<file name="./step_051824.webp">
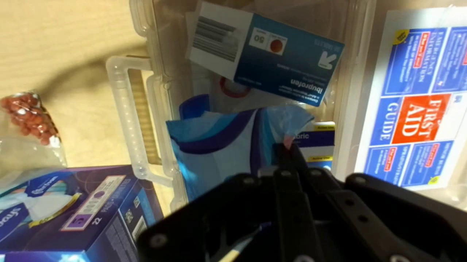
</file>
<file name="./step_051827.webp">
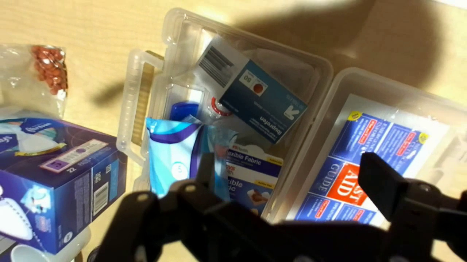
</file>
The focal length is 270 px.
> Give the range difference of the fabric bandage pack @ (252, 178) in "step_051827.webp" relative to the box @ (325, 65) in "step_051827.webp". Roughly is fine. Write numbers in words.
five centimetres
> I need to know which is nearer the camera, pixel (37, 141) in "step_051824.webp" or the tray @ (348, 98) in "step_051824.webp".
the tray @ (348, 98) in "step_051824.webp"
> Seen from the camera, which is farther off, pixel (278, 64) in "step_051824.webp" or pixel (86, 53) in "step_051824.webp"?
pixel (86, 53) in "step_051824.webp"
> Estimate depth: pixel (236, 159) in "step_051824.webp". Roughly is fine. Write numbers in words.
seventeen centimetres
